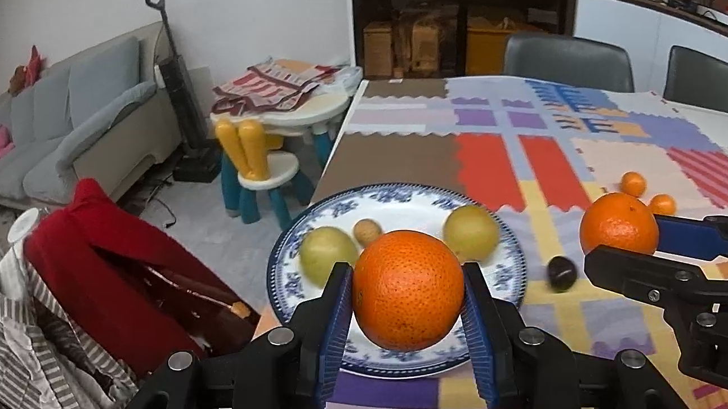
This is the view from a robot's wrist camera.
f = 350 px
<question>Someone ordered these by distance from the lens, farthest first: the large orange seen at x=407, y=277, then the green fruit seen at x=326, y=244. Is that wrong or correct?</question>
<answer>wrong</answer>
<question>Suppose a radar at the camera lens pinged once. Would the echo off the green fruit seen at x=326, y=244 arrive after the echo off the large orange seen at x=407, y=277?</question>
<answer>yes</answer>
